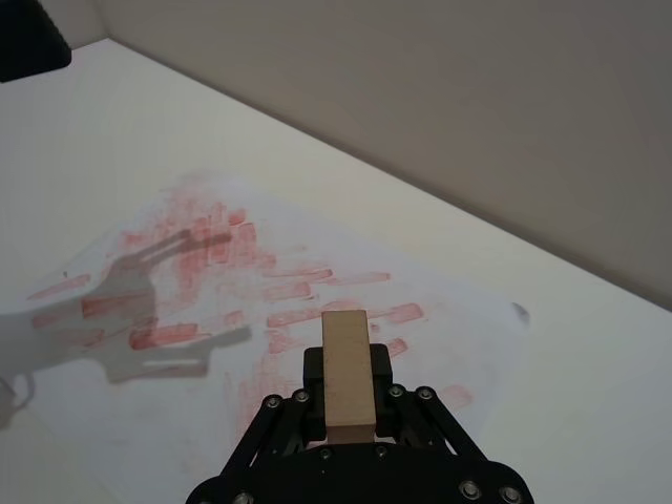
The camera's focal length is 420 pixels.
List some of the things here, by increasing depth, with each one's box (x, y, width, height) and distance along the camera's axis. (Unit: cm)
- black object: [187, 344, 346, 160]; 9.5 cm
- white paper sheet: [0, 173, 527, 331]; 24.6 cm

